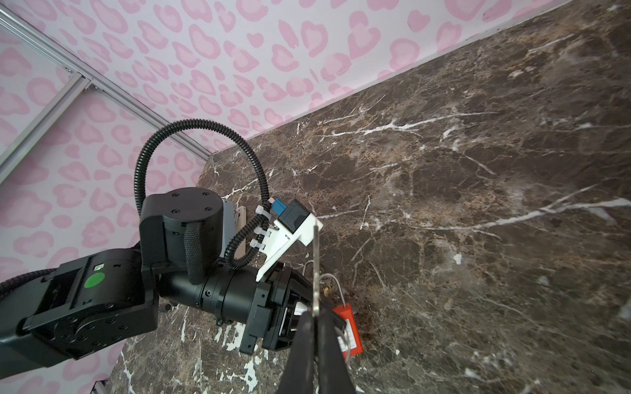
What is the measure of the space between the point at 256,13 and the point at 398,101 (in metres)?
0.326

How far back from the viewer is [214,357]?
15.81 inches

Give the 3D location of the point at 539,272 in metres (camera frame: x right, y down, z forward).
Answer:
(0.213, 0.066, 0.208)

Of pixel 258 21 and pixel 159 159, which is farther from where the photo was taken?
pixel 159 159

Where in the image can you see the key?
(316, 266)

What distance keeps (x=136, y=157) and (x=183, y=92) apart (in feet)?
0.919

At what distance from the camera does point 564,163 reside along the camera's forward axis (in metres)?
0.232

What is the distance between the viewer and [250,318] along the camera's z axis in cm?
20.9

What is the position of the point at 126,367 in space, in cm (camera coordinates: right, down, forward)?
(-47.6, 40.4, 56.0)

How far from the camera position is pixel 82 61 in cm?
63.5

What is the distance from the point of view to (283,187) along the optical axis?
50.1 cm

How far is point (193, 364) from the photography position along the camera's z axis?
16.73 inches

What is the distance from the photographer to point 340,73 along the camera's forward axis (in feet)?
1.659

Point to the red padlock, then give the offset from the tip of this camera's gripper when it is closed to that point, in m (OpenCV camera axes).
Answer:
[350,327], offset (0.042, 0.086, 0.155)

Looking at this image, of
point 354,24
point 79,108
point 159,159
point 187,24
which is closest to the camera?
point 354,24

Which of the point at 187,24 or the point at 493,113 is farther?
the point at 187,24

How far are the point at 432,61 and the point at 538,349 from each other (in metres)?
0.413

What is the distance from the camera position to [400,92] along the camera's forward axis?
415mm

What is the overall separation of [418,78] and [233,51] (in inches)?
16.28
